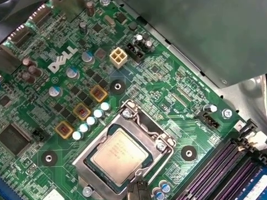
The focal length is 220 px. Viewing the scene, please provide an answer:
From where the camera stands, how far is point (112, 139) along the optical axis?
159mm

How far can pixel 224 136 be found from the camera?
0.564 ft

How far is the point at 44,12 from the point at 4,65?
5.3cm

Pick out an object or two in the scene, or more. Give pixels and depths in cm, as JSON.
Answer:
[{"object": "motherboard", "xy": [29, 164], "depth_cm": 15.7}, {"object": "cpu", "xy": [119, 156], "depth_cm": 15.8}]

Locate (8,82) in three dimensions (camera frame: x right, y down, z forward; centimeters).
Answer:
(-9.7, -1.3, 16.4)

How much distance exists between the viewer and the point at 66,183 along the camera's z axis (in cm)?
15.8

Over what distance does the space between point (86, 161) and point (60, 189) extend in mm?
29

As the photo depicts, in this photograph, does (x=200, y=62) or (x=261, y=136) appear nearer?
(x=261, y=136)

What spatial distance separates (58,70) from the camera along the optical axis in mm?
168

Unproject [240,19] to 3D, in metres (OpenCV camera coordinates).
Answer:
(0.054, -0.041, 0.114)

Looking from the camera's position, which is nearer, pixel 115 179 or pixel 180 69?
pixel 115 179

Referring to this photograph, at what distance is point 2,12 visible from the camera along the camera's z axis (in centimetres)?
11.6

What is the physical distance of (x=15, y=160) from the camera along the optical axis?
15.7cm

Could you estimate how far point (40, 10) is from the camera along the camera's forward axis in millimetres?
167

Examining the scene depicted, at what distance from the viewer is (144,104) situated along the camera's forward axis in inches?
6.71

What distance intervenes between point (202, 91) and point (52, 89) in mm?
115

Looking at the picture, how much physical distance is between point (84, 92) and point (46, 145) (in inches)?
1.92
